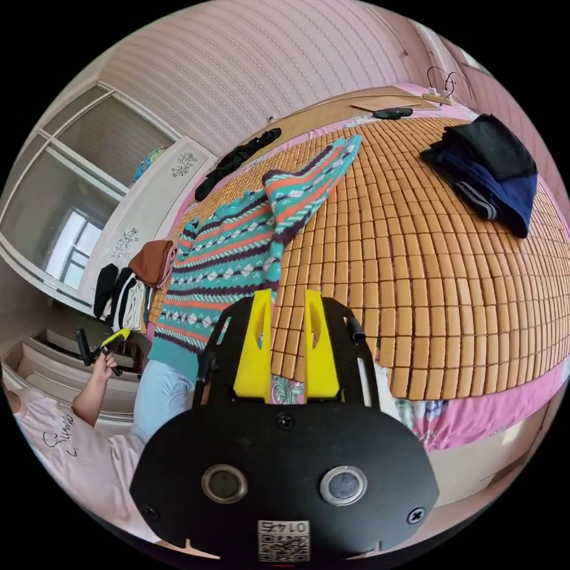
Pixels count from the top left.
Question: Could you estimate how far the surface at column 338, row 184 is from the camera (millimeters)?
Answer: Estimated at 328mm.

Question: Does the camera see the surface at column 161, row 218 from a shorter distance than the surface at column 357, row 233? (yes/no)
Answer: no

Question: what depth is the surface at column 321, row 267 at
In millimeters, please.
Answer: The depth is 278mm.

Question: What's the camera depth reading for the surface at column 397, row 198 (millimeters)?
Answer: 238mm, roughly.

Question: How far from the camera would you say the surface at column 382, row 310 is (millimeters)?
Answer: Close to 201mm.

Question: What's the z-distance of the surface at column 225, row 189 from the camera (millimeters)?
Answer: That's 729mm.

